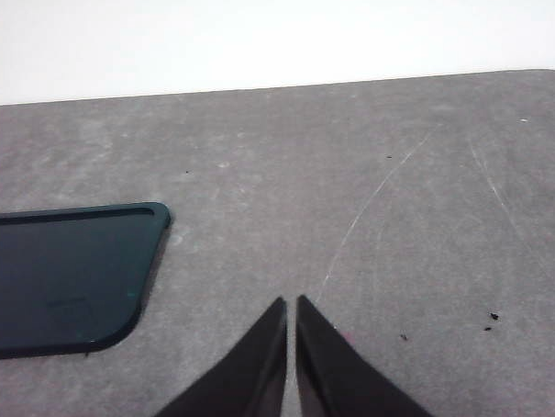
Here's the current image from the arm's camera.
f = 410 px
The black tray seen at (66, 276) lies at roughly 31.6 centimeters from the camera.
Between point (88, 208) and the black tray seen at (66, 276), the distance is 9.3 centimeters.
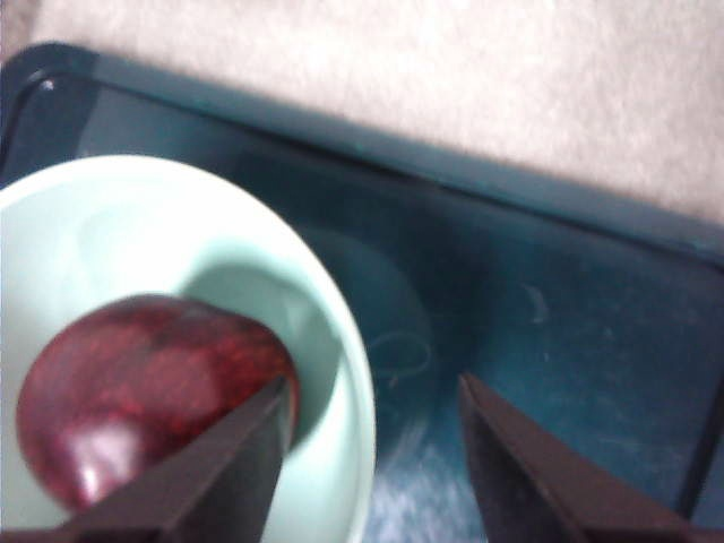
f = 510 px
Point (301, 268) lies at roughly 10.3 centimeters from the camera.
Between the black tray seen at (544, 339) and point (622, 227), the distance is 3.7 centimeters.
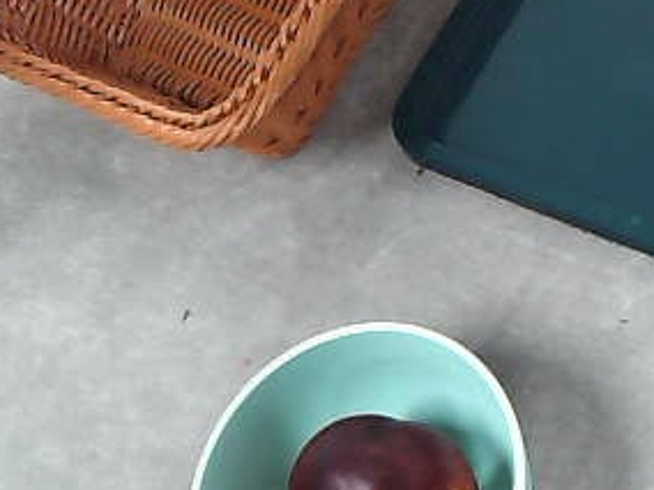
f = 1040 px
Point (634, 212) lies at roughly 38.6 centimeters from the camera.
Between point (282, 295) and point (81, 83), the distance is 12.5 centimeters.
